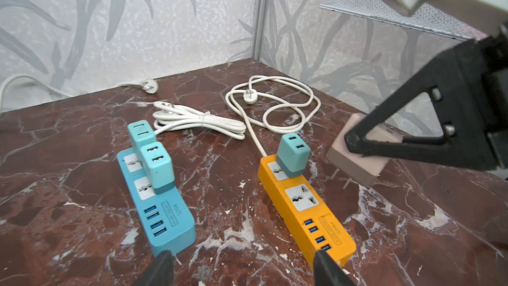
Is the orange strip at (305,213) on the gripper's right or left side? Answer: Right
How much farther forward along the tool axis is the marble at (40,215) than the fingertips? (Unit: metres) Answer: 0.131 metres
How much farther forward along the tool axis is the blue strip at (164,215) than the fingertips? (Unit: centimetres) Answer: 11.8 centimetres
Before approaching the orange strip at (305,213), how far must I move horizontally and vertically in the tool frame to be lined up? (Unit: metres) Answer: 0.077 metres right; 0.106 metres down
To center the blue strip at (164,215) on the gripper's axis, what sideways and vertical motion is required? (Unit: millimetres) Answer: 90 millimetres left; 92 millimetres down
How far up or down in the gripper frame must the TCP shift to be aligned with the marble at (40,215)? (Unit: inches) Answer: 4.1 inches down
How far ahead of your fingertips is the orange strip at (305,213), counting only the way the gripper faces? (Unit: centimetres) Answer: 13.6 centimetres
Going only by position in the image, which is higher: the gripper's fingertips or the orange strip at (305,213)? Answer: The orange strip at (305,213)
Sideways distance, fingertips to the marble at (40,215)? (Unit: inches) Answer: 9.8 inches left
